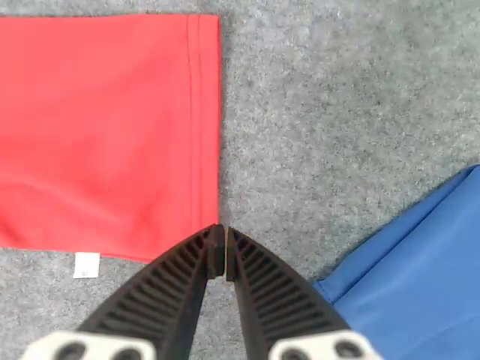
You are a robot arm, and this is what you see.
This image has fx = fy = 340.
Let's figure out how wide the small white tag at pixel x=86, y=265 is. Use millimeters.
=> ~16 mm
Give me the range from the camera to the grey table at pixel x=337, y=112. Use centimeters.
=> ~23 cm
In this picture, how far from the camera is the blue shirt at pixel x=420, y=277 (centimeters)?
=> ~24 cm
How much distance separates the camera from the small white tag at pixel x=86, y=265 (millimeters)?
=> ~231 mm
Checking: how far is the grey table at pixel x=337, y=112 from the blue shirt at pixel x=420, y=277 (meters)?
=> ~0.13 m
